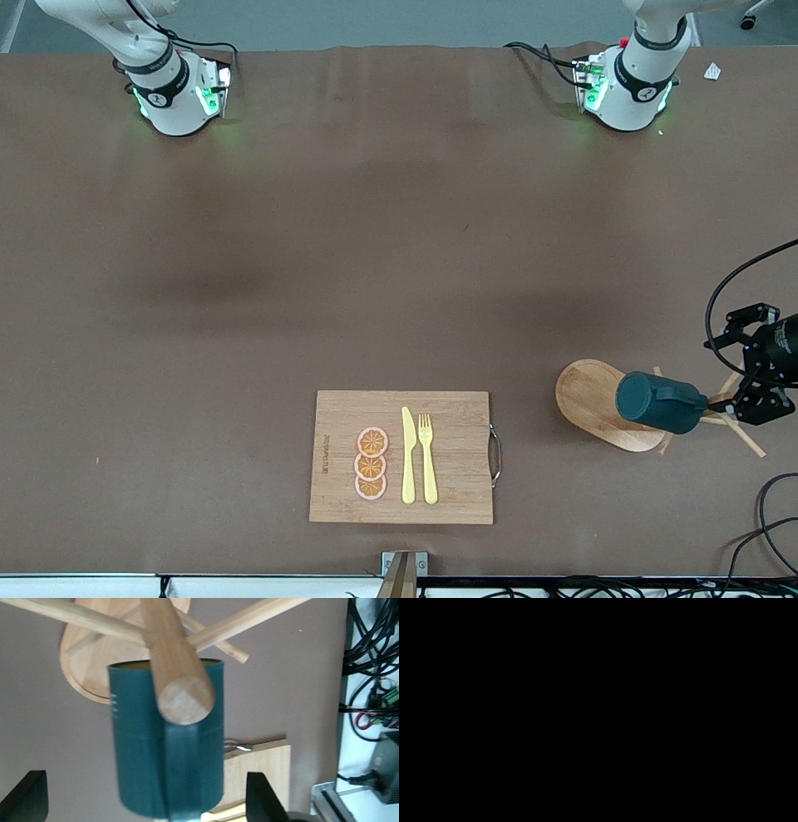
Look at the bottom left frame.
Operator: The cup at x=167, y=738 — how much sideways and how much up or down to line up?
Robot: right 0.4 in, up 0.9 in
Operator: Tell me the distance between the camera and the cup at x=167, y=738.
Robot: around 6.8 in
